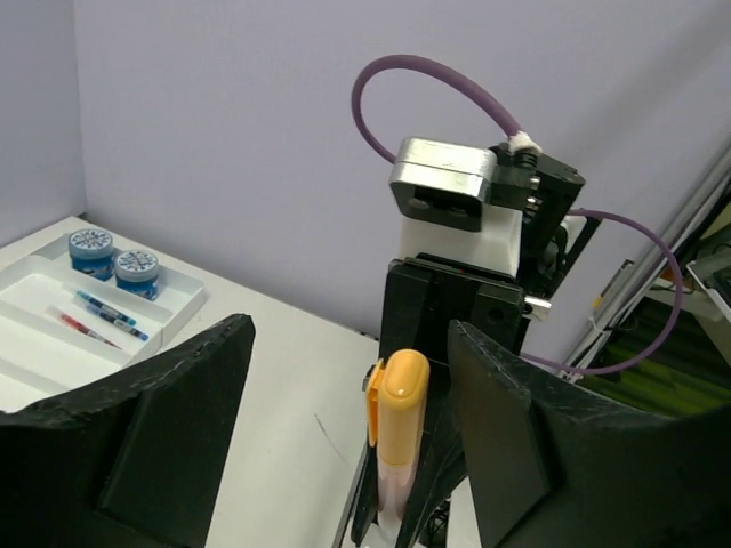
Compute the depth of the surface at [576, 163] in camera coordinates.

Depth: 64.7 centimeters.

Compute the depth of the surface at [322, 419] in camera coordinates.

Depth: 66.8 centimeters.

Compute the depth of the surface at [227, 379] in camera coordinates.

Depth: 12.5 centimeters.

Compute the depth of the surface at [416, 505] in camera coordinates.

Depth: 19.2 centimeters.

Compute the depth of the surface at [376, 228] in camera coordinates.

Depth: 78.7 centimeters.

Compute the depth of the surface at [548, 282] in camera coordinates.

Depth: 32.6 centimeters.

Please tell me the depth of the surface at [144, 199] as seen from the camera.

Its depth is about 87.6 centimeters.

